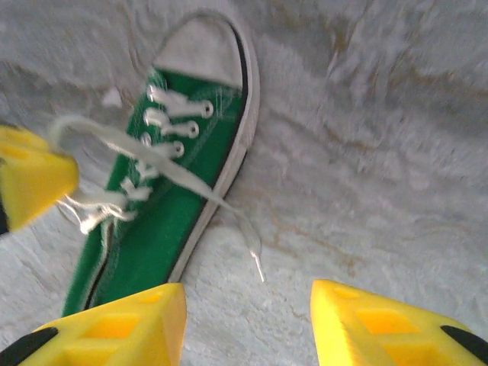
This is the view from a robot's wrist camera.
How far off is the sneaker from whoever took this picture? [centimetres] Number only.
20

Report the horizontal and vertical correction that brings the gripper in line with the sneaker. [centimetres] Number only. Count left and down as positive.
(4, -1)

